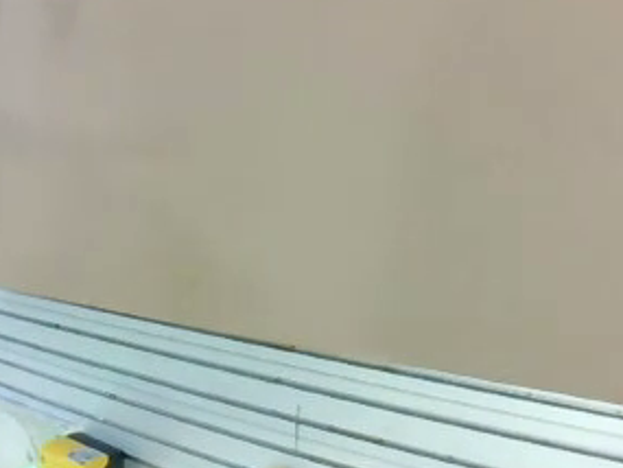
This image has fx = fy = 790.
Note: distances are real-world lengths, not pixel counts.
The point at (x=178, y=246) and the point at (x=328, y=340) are 5.1 in apart.
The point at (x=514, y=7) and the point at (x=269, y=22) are 6.2 in apart.
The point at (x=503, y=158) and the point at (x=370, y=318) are 4.7 in apart.
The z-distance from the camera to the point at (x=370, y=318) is 17.9 in.
